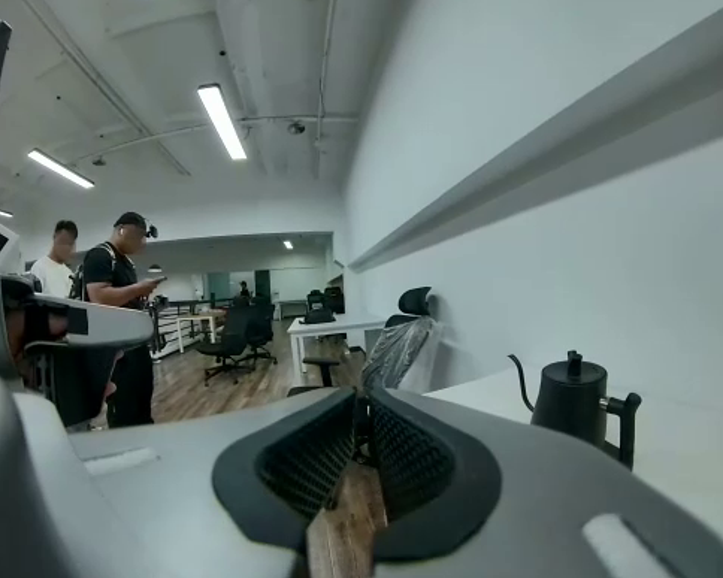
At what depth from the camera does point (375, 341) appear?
2734 mm

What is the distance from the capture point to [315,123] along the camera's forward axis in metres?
2.364

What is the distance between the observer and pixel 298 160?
3.242 meters

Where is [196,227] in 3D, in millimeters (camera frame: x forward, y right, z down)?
(3345, -2888, -1042)

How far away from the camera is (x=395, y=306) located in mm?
2088

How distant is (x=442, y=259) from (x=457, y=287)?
0.685 ft

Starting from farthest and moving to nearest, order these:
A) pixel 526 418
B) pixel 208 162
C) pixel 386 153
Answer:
pixel 208 162
pixel 386 153
pixel 526 418

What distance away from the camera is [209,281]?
4266mm

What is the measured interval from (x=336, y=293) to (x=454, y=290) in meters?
3.487

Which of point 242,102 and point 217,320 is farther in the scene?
point 217,320

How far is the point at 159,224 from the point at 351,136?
3.726m

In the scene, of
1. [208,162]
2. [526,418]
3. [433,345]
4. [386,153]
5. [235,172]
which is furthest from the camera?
[235,172]

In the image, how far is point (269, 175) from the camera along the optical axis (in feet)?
11.472

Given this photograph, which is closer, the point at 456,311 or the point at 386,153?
the point at 456,311

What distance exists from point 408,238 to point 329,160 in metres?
2.288

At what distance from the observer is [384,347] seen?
4.642ft

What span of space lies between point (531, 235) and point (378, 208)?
54.22 inches

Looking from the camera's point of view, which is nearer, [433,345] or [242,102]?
[433,345]

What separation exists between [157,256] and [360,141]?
503.8 cm

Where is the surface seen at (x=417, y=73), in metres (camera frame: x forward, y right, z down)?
(0.937, 0.313, -1.205)

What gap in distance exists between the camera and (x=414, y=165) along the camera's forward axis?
3.780 ft

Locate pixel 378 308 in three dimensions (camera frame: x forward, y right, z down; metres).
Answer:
(2.631, 0.201, 0.230)

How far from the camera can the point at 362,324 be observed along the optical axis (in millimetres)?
2256
